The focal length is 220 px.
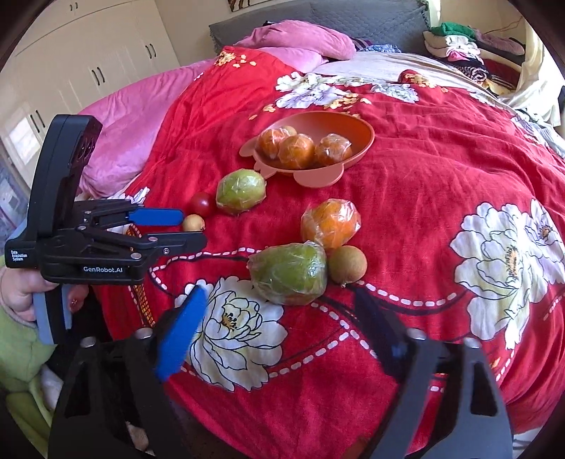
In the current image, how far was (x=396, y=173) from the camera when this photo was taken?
0.17 m

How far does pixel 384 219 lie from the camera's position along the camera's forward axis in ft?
0.52

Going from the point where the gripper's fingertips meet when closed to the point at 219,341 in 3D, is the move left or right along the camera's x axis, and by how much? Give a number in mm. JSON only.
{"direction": "left", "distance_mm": 43}

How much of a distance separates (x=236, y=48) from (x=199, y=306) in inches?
25.82

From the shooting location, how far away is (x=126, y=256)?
0.365ft

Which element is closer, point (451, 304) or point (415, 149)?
point (451, 304)

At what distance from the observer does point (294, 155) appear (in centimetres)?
21.6

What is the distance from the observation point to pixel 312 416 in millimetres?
100

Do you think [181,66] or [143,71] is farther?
[181,66]

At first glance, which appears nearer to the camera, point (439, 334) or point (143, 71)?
point (439, 334)

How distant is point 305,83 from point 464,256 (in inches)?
20.55

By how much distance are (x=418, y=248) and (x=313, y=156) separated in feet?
0.47

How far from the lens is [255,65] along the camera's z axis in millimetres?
428

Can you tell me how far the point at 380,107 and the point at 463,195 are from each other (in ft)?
0.73

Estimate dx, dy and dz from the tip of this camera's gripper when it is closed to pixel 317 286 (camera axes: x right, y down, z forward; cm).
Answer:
(2.2, -0.4, -0.3)

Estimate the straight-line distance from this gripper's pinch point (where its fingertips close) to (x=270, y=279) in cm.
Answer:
1.0

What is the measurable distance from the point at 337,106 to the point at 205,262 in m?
0.31

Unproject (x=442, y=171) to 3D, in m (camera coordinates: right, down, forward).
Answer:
(0.157, -0.058, 0.159)

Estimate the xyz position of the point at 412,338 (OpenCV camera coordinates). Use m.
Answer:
(0.049, 0.039, 0.061)

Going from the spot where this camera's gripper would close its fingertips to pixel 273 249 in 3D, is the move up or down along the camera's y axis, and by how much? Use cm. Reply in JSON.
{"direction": "up", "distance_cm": 2.6}

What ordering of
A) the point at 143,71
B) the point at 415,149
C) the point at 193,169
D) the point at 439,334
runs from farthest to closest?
the point at 143,71 → the point at 193,169 → the point at 415,149 → the point at 439,334

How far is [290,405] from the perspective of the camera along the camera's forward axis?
106mm

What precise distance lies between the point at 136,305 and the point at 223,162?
209 mm

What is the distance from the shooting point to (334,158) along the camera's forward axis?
200 mm

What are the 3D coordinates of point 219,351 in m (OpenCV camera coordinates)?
(-0.042, 0.083, 0.132)

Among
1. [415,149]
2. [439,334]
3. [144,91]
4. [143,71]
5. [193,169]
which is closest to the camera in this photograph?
[439,334]

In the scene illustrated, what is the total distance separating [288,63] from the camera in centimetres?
51.2
